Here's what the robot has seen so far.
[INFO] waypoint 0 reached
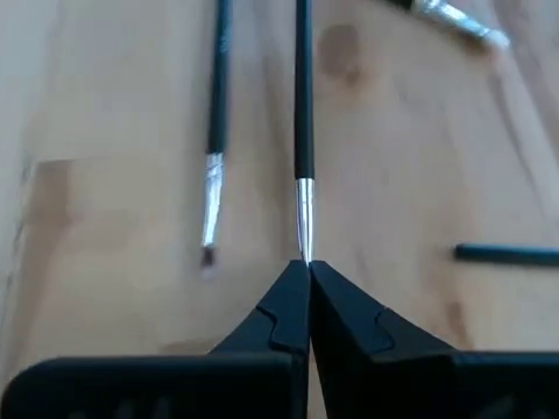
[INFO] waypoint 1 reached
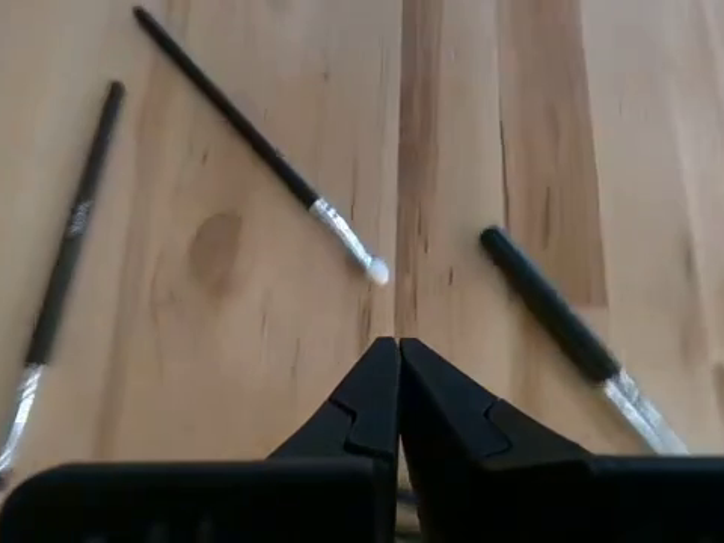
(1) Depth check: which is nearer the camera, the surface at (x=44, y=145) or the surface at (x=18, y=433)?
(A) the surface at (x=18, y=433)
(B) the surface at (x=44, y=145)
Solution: A
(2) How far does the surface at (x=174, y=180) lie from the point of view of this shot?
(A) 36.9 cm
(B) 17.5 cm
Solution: B
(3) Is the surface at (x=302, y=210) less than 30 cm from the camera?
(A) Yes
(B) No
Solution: A
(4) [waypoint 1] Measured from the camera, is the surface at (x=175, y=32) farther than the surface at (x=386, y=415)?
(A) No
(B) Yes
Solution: B
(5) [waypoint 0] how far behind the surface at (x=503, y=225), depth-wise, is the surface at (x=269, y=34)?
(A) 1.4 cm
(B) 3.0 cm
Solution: B
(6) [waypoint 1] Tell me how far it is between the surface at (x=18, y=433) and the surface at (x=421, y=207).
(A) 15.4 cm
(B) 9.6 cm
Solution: A
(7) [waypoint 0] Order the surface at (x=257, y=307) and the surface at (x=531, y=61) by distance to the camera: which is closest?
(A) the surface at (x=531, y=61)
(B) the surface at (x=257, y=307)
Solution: B
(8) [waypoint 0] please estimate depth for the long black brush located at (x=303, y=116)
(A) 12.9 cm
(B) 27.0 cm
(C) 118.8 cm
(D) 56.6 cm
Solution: A
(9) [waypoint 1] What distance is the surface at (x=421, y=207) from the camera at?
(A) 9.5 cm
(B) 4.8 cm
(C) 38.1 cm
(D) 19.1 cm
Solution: D
